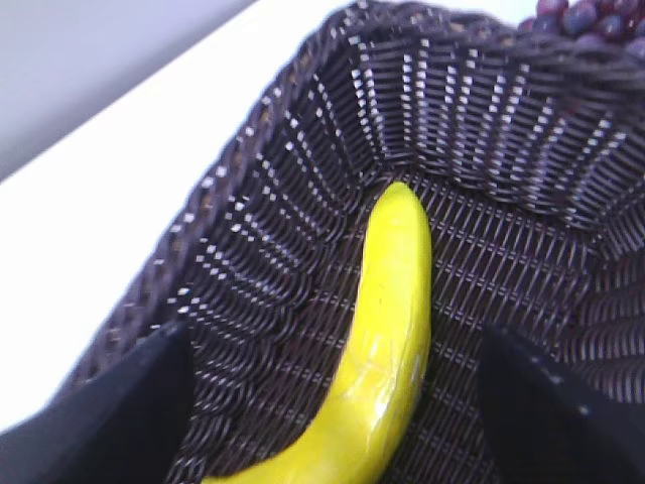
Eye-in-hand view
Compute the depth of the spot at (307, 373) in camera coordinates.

The depth is 26.8 centimetres.

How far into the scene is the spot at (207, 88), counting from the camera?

That's 37.3 centimetres.

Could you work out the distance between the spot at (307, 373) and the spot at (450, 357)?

approx 7.7 centimetres

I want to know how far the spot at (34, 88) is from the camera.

Maybe 36.0 centimetres.

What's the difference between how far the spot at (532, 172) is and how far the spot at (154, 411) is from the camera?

It's 16.4 centimetres deeper.

